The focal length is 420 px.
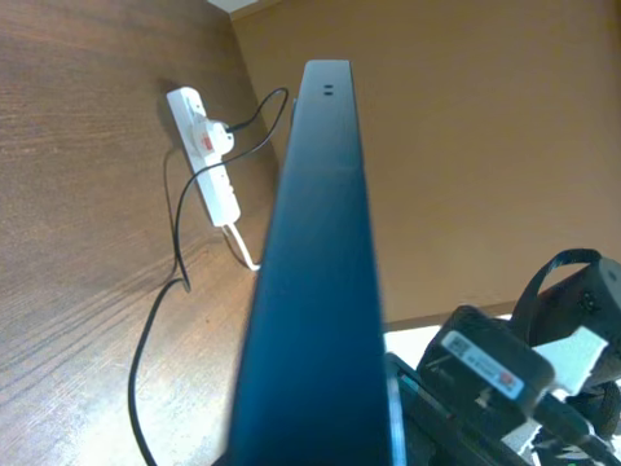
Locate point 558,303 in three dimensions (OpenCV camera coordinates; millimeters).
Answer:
(139, 39, 226)

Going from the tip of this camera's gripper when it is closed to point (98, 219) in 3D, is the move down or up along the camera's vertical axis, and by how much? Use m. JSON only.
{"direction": "up", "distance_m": 0.048}

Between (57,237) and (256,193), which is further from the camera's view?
(256,193)

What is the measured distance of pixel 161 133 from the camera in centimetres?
57.5

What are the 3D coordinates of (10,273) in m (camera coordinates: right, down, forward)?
(-0.227, 0.031, 0.331)

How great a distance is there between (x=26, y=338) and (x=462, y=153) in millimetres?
842

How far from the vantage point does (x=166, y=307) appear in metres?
0.493

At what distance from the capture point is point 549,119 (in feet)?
2.805

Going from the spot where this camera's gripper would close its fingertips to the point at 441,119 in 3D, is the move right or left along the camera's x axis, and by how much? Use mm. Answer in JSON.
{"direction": "right", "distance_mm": 284}

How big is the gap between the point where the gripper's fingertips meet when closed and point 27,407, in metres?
0.320

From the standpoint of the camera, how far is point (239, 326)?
649mm

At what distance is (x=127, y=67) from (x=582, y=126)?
85.6 cm

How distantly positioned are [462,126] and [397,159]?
0.157 meters

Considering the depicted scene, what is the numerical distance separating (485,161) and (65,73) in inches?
30.97

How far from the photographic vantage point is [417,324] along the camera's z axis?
102.1cm

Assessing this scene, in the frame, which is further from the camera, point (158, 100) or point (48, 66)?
point (158, 100)

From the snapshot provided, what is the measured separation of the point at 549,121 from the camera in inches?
33.68

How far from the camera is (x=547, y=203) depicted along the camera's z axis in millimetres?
890

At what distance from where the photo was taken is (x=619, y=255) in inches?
34.41

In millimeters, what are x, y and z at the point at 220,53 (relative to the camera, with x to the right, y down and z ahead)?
(-178, -357, 847)

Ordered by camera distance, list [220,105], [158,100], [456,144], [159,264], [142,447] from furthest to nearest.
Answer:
[456,144] > [220,105] > [158,100] > [159,264] > [142,447]

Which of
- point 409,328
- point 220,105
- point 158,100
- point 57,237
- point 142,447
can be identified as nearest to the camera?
point 57,237

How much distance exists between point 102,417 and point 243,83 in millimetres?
746

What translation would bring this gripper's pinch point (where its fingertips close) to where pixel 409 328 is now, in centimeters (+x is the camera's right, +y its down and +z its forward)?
(24.2, 20.2, 93.5)

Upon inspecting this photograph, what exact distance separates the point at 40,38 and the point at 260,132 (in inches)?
21.98

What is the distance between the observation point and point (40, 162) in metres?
0.382
